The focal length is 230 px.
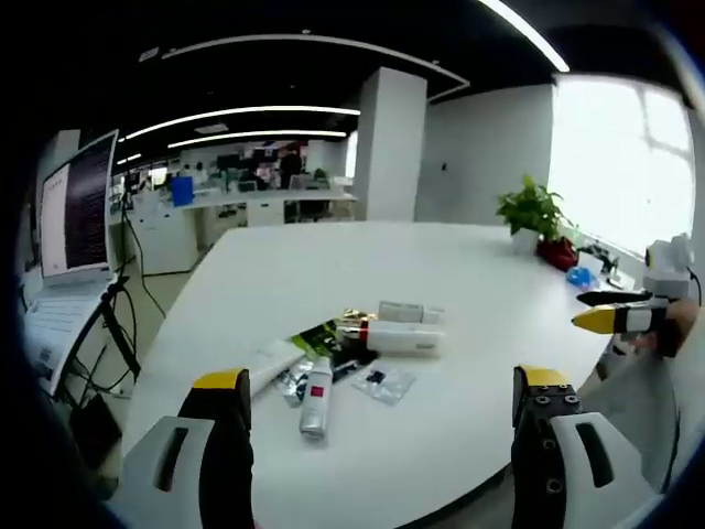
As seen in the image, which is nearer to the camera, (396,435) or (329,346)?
(396,435)

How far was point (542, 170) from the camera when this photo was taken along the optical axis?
1788mm

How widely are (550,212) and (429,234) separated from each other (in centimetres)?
61.6

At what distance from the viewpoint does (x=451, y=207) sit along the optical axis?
10.179ft

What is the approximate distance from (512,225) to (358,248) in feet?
2.308

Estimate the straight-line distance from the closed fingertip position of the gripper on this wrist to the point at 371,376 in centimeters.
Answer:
19.9

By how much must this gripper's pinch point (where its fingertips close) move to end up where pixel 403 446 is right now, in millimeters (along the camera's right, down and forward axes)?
(33, 141, 77)

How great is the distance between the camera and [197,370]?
0.805 feet

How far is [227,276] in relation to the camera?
0.526 meters

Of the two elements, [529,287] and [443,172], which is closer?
[529,287]

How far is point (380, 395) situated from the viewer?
0.269 m

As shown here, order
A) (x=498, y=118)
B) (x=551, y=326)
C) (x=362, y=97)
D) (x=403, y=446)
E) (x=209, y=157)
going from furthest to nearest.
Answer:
(x=209, y=157) → (x=362, y=97) → (x=498, y=118) → (x=551, y=326) → (x=403, y=446)

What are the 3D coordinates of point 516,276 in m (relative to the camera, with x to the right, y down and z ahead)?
(0.485, 0.015, 0.702)

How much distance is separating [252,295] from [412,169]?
2.843 meters

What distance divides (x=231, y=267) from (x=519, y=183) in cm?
267.2

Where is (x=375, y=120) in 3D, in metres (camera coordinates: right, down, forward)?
(-0.005, -1.798, 2.367)

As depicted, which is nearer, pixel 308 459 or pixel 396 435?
pixel 308 459

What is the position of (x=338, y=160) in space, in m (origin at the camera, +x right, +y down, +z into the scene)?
(-0.945, -2.860, 5.474)

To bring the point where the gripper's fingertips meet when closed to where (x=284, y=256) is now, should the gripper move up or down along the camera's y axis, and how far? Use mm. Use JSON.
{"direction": "up", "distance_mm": 99}

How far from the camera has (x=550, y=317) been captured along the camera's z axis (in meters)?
0.456

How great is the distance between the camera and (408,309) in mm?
418

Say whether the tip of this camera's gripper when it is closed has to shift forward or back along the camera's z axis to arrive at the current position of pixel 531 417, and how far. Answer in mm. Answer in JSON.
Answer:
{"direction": "back", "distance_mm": 65}

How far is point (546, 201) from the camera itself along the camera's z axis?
82.3cm

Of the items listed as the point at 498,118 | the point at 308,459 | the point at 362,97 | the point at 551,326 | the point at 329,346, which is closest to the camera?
the point at 308,459

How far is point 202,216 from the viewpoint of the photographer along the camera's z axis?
7.530 feet

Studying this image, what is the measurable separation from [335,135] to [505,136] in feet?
14.322

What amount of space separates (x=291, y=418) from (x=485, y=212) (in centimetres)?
291.6
